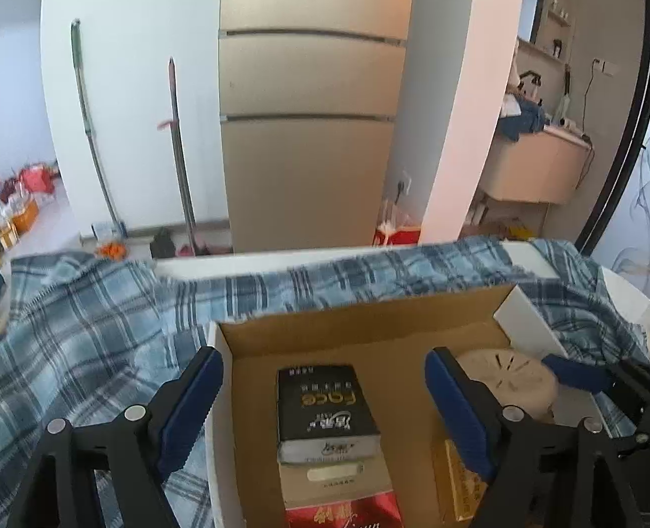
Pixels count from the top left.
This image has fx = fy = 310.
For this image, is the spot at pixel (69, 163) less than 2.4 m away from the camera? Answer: Yes
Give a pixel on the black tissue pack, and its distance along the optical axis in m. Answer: (322, 405), 0.147 m
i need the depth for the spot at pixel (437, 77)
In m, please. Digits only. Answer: 0.978
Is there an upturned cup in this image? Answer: No
